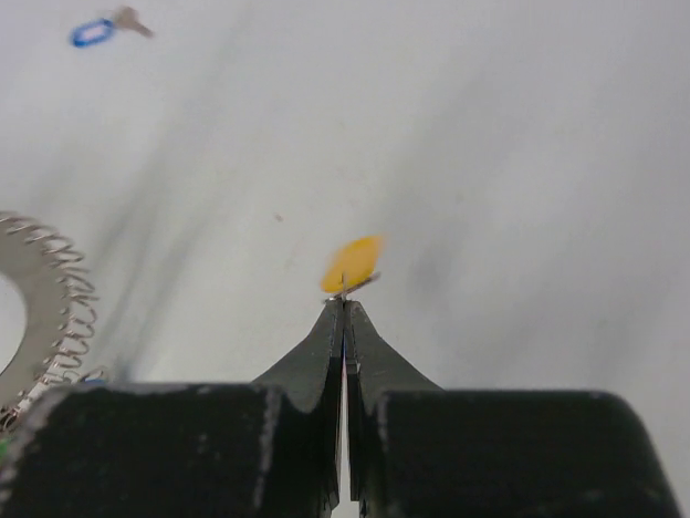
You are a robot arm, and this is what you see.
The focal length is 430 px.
Seen from the camera, of the spot at (106,325) and the spot at (335,355) the further one is the spot at (106,325).
The spot at (259,64) and the spot at (582,292) sit about thirty-one centimetres from each other.
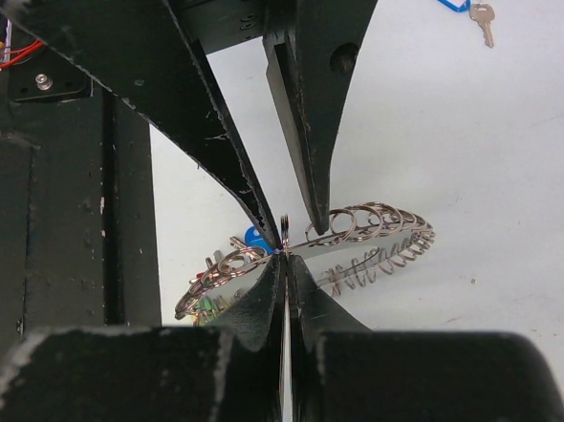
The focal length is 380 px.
Seen from the camera, of the spot at (345,345) and the spot at (2,287) the further one is the spot at (2,287).
The spot at (325,48) and the spot at (82,190) sit about twenty-eight centimetres from each other.
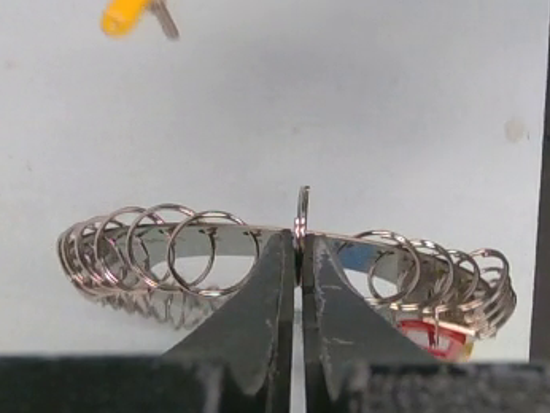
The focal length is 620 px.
The spot at (272,69) and the spot at (523,213) sit about sixteen centimetres from each other.
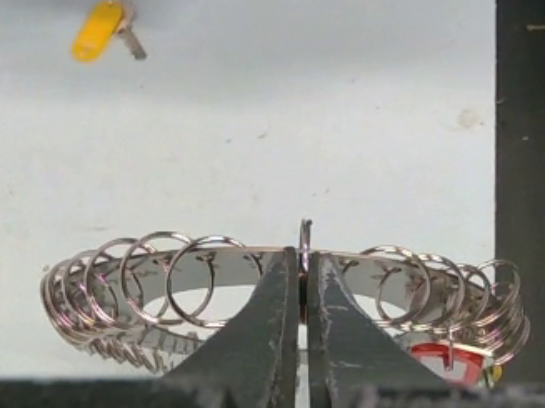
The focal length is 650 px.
The spot at (204,365) and the spot at (0,210) sit about thirty-five centimetres from each other.
